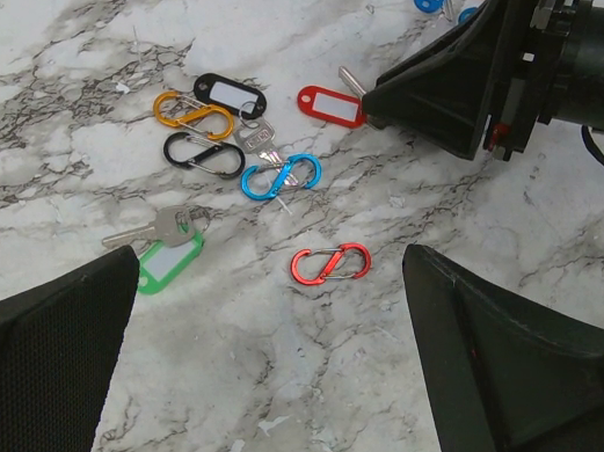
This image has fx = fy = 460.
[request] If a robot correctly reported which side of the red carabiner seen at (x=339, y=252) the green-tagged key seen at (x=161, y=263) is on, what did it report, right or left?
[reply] Left.
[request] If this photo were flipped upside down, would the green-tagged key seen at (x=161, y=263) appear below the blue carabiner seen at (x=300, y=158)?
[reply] No.
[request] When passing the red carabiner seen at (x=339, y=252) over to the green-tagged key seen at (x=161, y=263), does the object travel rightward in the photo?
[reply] No.
